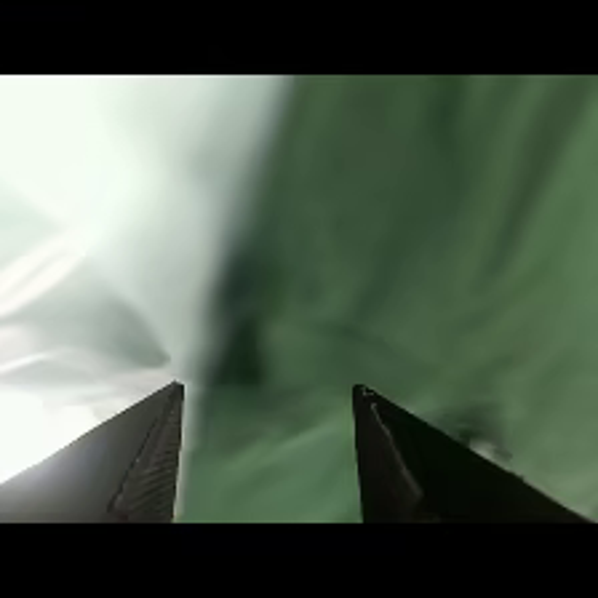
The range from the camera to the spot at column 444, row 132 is 19.6cm.
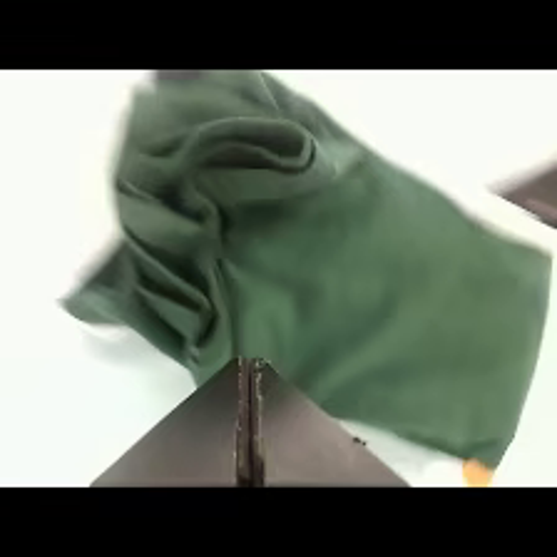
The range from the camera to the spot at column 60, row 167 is 31.1cm.
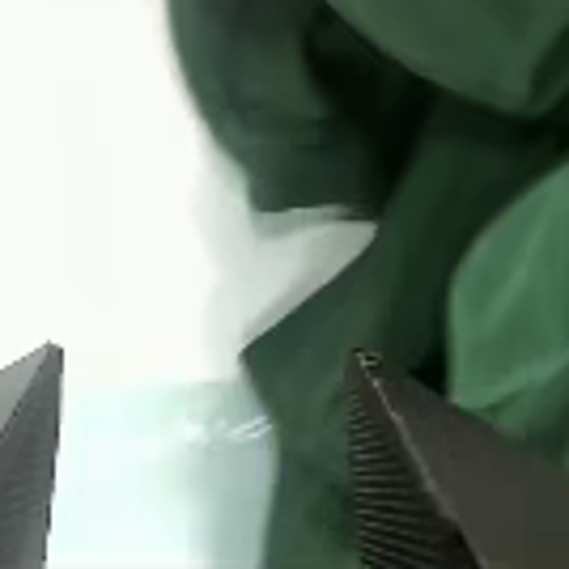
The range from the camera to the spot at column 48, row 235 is 28.1cm.
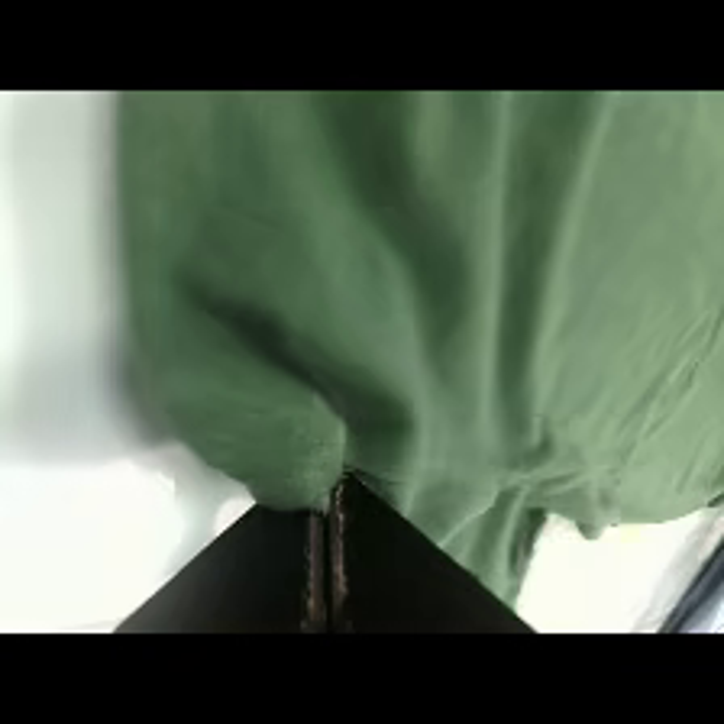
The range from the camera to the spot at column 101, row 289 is 13.4cm.
